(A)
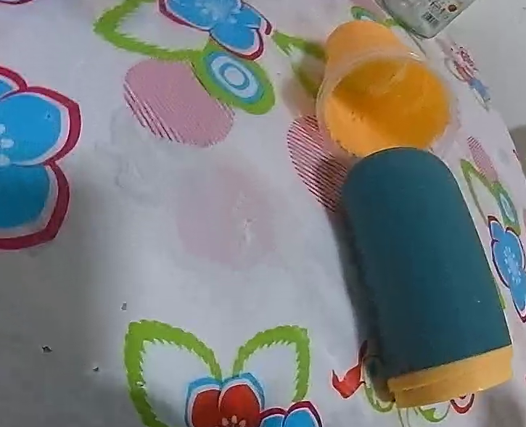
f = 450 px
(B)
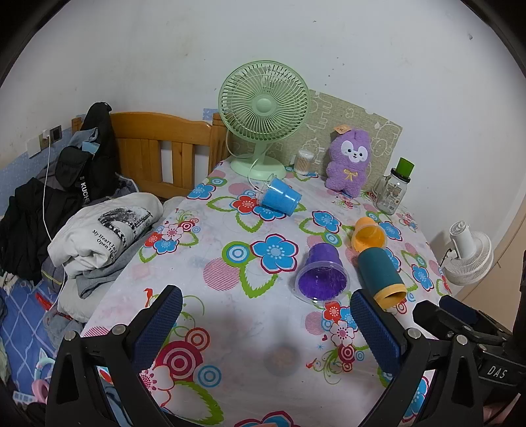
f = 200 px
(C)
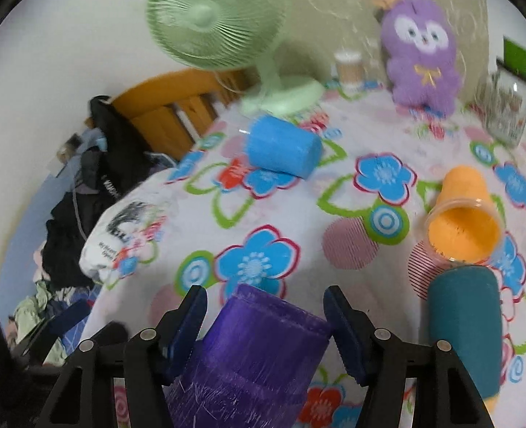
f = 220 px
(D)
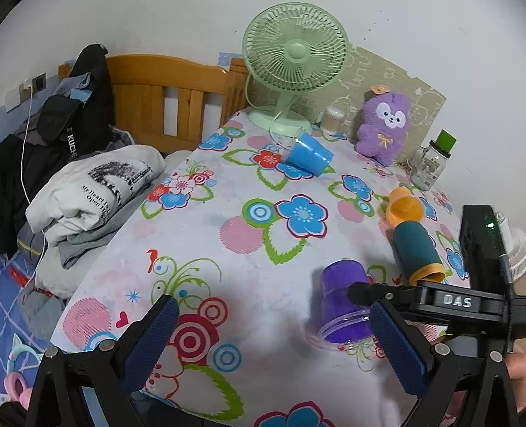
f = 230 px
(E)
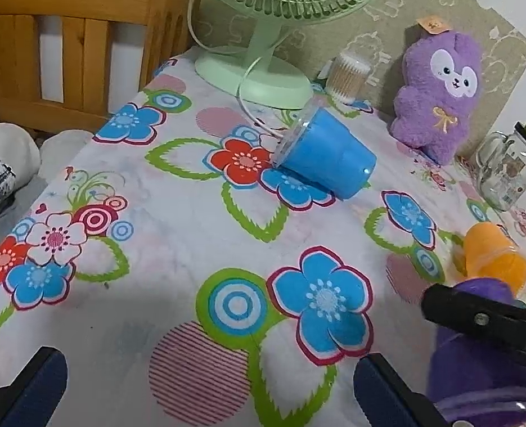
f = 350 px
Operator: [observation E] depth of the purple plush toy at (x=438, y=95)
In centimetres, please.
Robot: 45.3
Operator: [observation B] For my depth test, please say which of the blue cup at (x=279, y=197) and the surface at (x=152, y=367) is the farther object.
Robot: blue cup at (x=279, y=197)
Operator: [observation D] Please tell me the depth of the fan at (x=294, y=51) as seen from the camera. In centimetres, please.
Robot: 36.3
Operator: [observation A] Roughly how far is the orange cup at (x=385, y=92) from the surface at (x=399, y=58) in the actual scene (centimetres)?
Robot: 6.0
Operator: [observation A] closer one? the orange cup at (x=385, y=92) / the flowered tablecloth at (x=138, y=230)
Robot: flowered tablecloth
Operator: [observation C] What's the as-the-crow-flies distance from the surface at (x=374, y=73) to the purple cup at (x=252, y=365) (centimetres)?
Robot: 51.3
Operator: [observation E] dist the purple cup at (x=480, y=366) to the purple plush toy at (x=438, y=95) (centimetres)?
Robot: 43.9
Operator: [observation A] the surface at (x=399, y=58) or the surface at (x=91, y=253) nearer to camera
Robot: surface at (x=91, y=253)
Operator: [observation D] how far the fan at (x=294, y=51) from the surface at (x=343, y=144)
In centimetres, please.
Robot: 32.0
